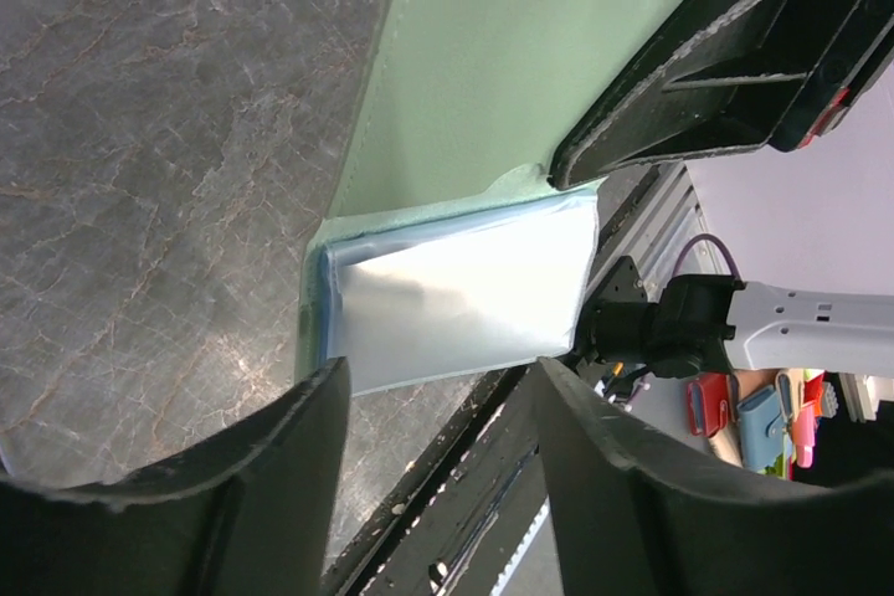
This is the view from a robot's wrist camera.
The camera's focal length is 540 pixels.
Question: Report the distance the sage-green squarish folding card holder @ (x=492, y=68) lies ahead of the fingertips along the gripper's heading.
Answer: 1.9 cm

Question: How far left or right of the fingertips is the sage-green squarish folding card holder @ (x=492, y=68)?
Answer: right: 1.1 cm

